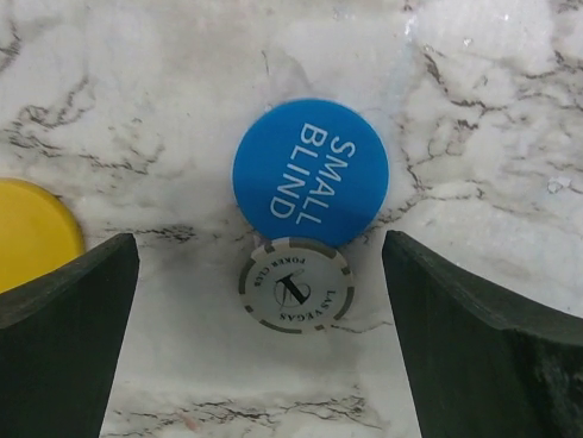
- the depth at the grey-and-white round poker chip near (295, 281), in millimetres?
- 160mm.
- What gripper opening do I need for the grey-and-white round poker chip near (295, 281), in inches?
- 1.5in.
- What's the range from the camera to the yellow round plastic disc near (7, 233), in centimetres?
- 16.0cm.
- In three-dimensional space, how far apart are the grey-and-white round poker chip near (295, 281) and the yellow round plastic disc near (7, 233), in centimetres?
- 10.0cm.
